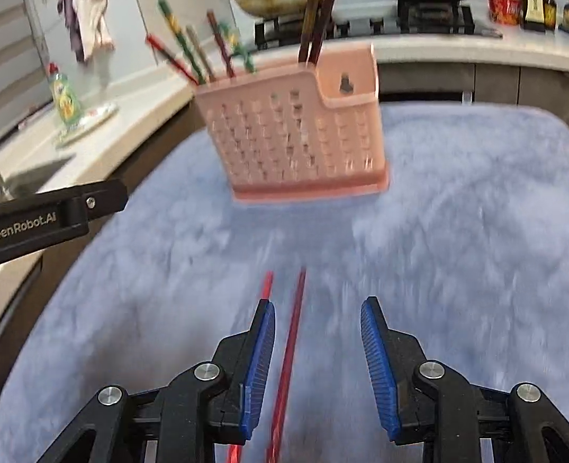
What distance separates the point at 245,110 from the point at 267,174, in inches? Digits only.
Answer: 3.0
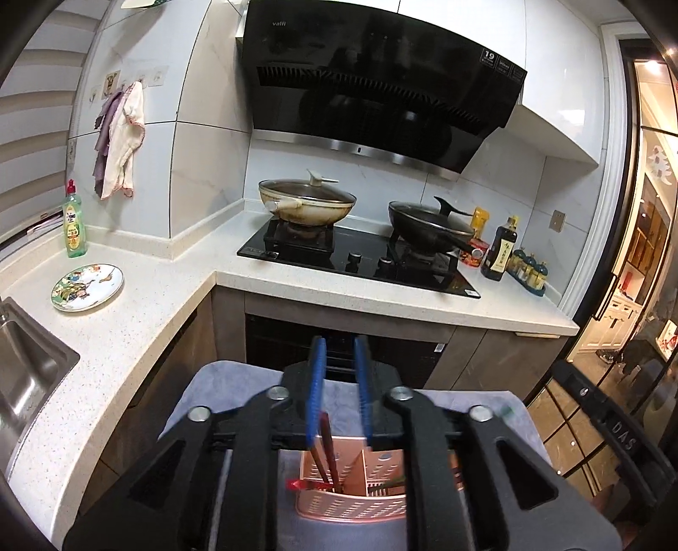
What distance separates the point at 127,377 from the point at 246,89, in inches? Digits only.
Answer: 37.9
